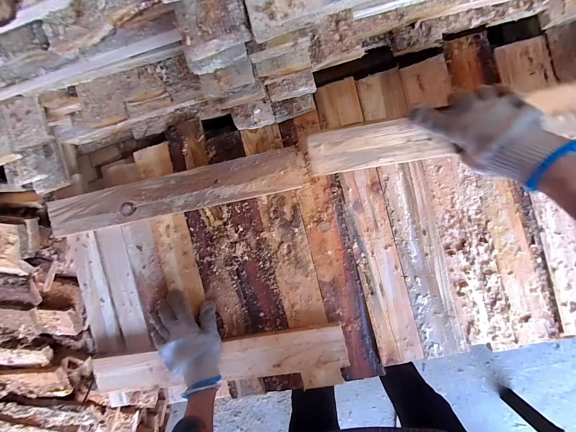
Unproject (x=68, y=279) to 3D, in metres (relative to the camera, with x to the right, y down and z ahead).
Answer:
(-0.533, 0.154, 0.632)

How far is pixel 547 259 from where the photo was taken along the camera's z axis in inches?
16.42

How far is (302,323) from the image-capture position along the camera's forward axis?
473mm

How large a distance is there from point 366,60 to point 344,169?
25.4 centimetres

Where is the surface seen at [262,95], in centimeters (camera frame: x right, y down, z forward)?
(-3.7, -17.4, 37.8)

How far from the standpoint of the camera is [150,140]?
0.560 meters

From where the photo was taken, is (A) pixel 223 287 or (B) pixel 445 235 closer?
(B) pixel 445 235

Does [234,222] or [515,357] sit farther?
[515,357]

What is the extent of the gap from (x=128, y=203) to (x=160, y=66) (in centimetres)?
25.1

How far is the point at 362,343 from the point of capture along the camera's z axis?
0.460 meters

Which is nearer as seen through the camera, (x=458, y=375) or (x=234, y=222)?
(x=234, y=222)

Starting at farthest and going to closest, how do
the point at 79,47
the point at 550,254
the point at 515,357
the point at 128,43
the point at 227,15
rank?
the point at 515,357, the point at 550,254, the point at 128,43, the point at 79,47, the point at 227,15

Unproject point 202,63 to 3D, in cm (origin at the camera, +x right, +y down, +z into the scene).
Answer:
(-10.1, -17.9, 30.6)

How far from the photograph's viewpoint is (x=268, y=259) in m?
0.478

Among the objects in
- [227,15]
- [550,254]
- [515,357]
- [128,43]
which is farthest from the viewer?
[515,357]

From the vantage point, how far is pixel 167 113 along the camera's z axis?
50.0 centimetres

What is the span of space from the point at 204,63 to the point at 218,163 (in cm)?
18.7

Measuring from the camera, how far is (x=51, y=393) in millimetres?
619

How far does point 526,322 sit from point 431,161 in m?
0.302

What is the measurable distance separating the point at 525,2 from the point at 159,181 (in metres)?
0.648

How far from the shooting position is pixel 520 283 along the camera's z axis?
422 millimetres

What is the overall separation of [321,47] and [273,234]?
0.298m

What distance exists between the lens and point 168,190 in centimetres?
47.9
